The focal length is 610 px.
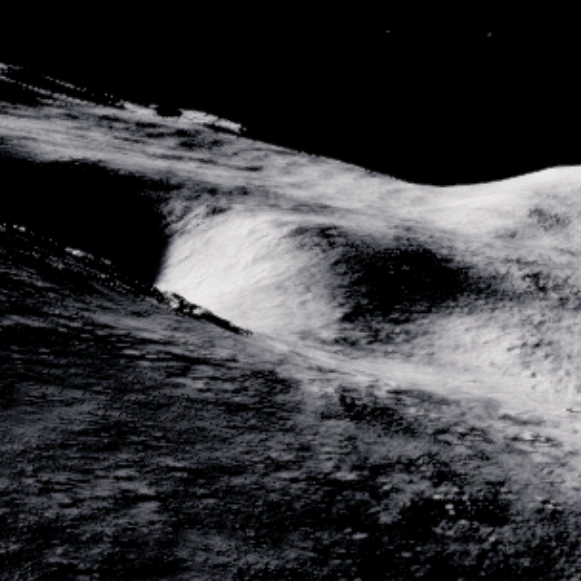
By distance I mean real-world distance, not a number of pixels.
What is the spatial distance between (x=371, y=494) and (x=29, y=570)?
9.15 meters

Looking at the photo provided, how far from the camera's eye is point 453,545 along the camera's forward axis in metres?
15.6

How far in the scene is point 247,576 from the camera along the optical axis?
1183cm

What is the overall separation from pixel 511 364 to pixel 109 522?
55.0 meters

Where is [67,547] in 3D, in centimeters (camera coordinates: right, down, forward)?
(-361, 428, 1093)

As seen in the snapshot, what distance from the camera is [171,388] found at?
1845cm

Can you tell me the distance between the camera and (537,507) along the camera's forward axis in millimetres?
19316

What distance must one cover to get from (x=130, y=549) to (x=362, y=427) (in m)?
11.4

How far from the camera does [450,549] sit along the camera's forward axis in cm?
1535

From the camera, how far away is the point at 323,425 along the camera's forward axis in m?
20.3

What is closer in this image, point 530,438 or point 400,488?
point 400,488

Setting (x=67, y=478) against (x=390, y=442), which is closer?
(x=67, y=478)

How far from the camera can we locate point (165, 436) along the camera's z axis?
51.5ft

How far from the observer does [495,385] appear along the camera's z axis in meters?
53.5

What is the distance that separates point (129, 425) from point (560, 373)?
5276cm

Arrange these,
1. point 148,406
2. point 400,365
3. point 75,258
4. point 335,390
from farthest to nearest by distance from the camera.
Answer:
point 400,365
point 75,258
point 335,390
point 148,406

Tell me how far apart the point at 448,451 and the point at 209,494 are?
10844 millimetres

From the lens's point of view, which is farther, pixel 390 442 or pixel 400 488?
pixel 390 442

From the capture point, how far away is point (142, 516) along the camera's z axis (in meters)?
12.4

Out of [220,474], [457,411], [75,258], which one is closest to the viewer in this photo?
[220,474]

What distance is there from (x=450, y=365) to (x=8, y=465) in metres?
50.3

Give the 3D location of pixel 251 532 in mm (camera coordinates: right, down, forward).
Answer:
(-728, 5052, 13188)

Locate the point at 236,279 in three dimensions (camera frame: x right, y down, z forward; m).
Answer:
(-6.55, -1.26, 80.37)
